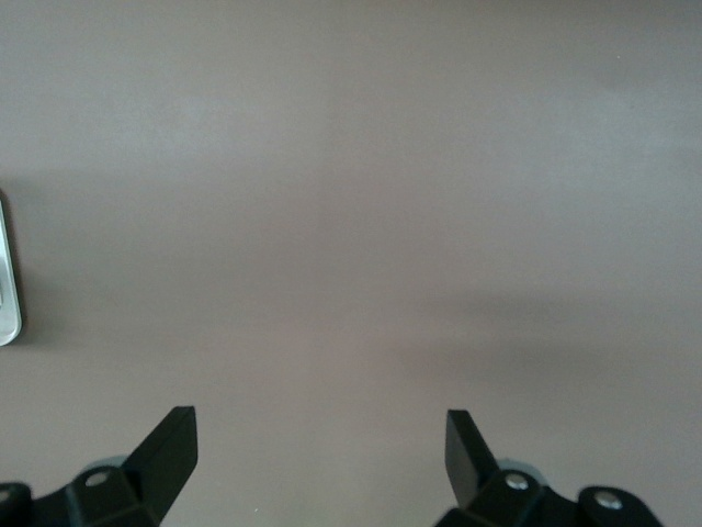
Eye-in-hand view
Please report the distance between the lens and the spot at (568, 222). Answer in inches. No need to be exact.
about 22 inches
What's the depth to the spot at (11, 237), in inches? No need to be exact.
about 21 inches
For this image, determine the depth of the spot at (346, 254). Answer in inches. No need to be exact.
about 22 inches
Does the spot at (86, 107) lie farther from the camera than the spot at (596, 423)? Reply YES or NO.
NO
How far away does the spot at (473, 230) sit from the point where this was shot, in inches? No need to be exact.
about 22 inches
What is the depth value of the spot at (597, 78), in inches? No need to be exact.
about 20 inches
